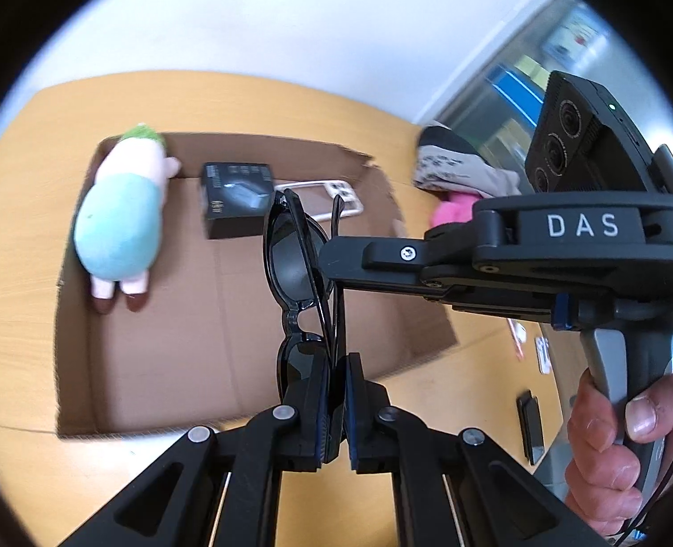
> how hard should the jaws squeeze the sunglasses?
Gently, just enough to stop slipping.
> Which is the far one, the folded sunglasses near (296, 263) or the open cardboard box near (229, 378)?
Checking the folded sunglasses near (296, 263) against the open cardboard box near (229, 378), the farther from the camera turns out to be the open cardboard box.
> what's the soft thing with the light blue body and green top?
It's a plush toy lying along the left side of the box.
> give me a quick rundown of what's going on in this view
A hand-held gripper is holding a pair of dark sunglasses over a shallow open cardboard box on a wooden table. The box has a plush toy, a small black box and a flat white-framed item in it. More items, including grey and black fabric, sit on the table to the right.
